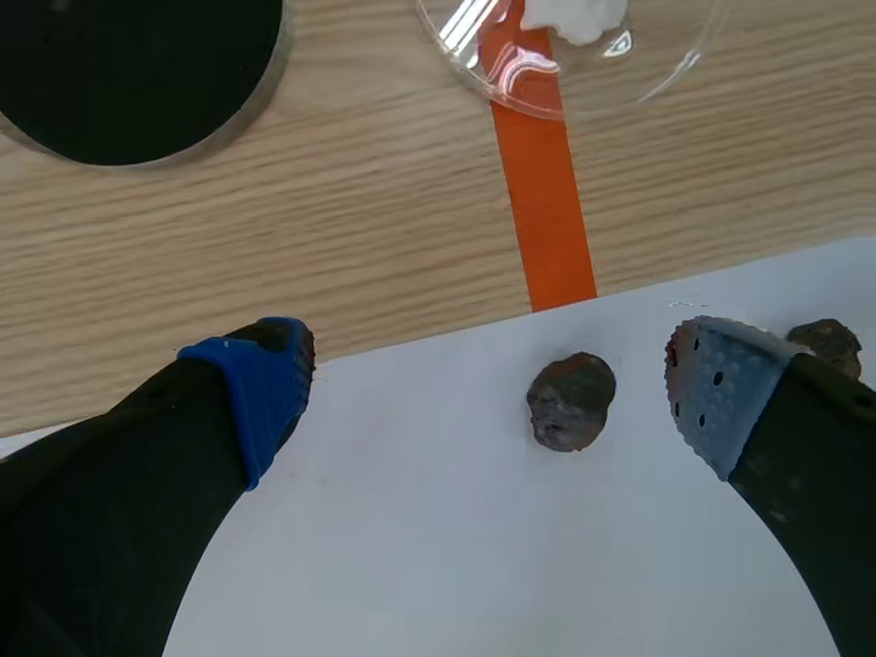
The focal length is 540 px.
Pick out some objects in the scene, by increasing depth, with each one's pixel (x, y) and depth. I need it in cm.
- black round dish: [96, 82]; 14.3 cm
- dark brown lump: [568, 401]; 15.0 cm
- clear plastic dish: [537, 73]; 15.6 cm
- dark brown lump: [830, 340]; 15.7 cm
- orange tape strip: [535, 155]; 15.9 cm

